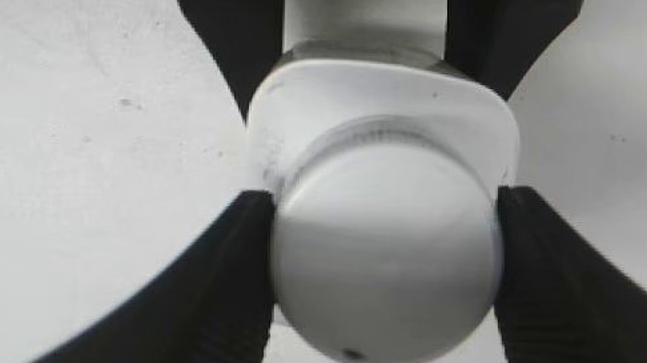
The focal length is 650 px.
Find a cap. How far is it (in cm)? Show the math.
Location: (382, 263)
Endpoints: (291, 177), (477, 325)
Apparent span = sqrt((477 - 291)^2 + (325 - 177)^2) = 238 px
Physical span ≈ 3.7 cm
Depth = focal length * physical span / apparent span = 650 * 3.7 / 238 = 10.1 cm
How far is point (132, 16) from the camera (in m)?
0.22
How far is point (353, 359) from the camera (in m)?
0.10
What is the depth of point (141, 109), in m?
0.22
